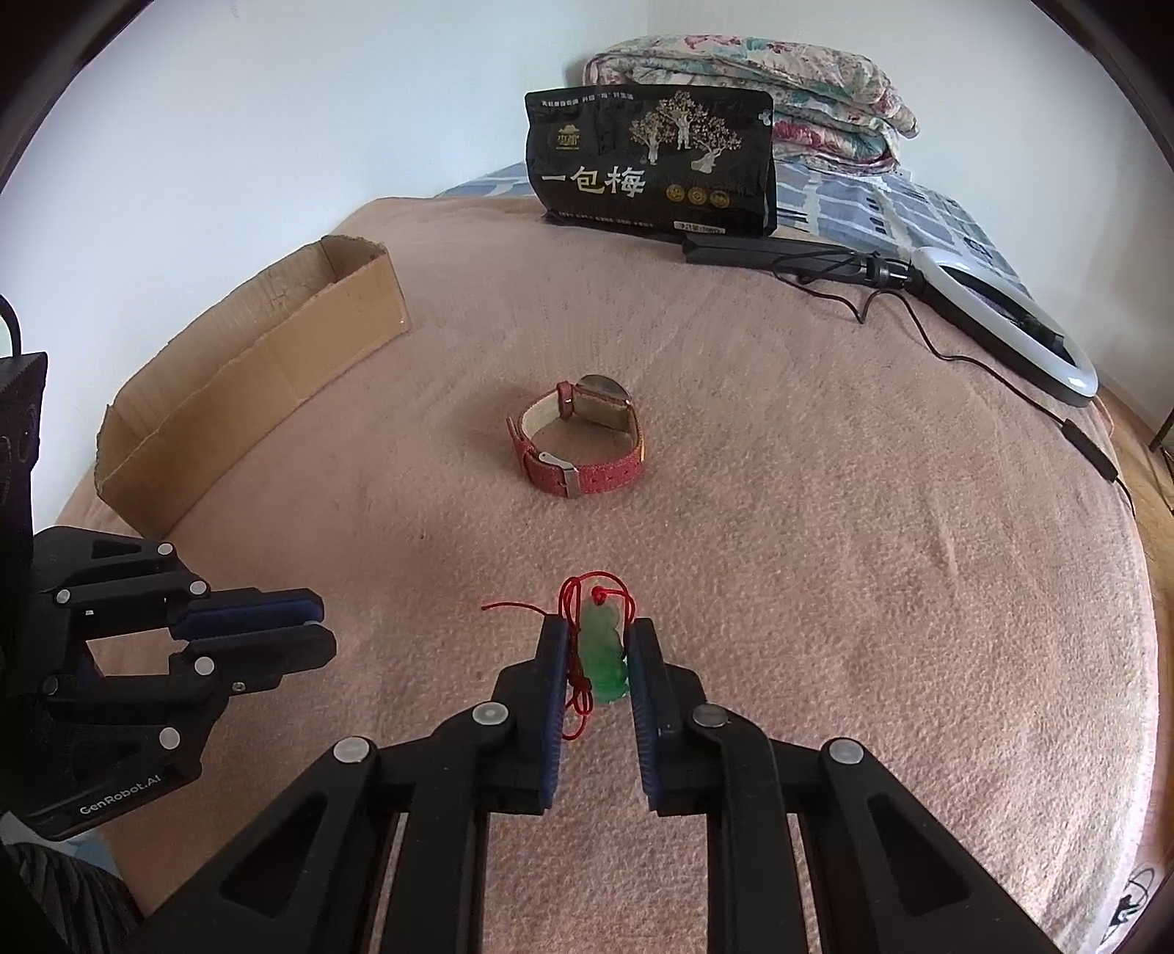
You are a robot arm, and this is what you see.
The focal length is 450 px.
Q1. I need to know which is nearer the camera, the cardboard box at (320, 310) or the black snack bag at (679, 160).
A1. The cardboard box

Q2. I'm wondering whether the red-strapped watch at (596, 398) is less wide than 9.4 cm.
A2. Yes

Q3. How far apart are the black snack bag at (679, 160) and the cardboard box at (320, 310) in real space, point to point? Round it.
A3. Roughly 30 cm

